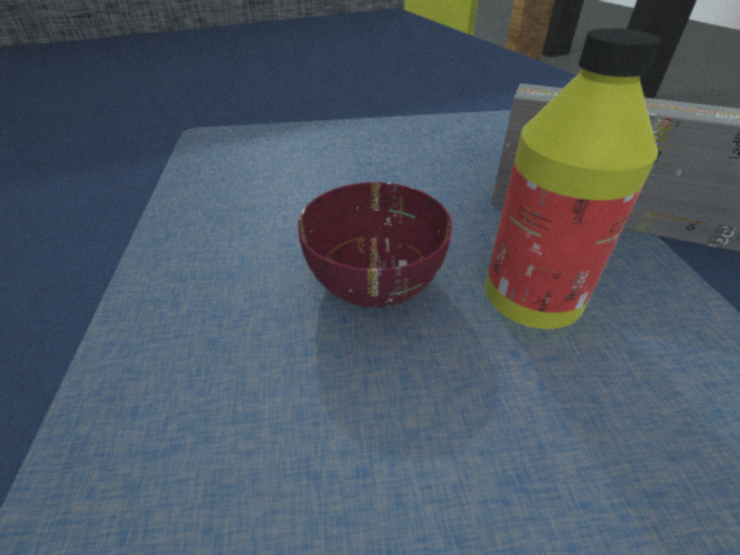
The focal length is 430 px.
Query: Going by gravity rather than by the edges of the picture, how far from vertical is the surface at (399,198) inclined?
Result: 5 degrees.
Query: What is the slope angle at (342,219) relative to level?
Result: 72 degrees.
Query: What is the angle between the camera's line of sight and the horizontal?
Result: 42 degrees.
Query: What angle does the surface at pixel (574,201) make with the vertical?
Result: 1 degree.
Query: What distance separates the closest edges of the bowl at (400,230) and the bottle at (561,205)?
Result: 29 mm.
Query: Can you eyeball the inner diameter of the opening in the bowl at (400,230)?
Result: 96 mm.
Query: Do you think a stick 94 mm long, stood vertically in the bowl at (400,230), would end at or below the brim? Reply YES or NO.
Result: NO.
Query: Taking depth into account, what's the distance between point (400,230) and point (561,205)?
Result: 131 mm.
